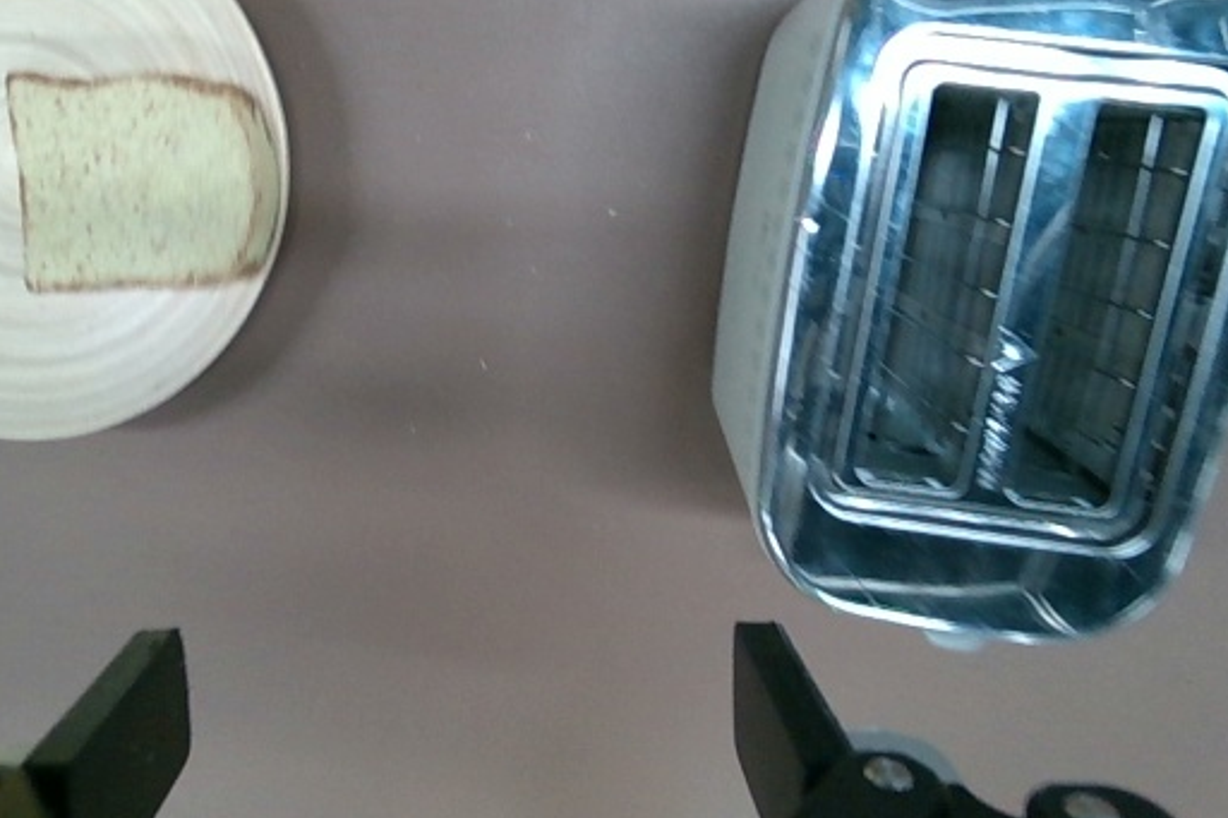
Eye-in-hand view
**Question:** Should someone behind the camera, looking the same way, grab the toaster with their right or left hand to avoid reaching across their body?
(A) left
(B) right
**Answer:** B

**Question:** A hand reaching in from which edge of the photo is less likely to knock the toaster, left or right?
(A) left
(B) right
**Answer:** A

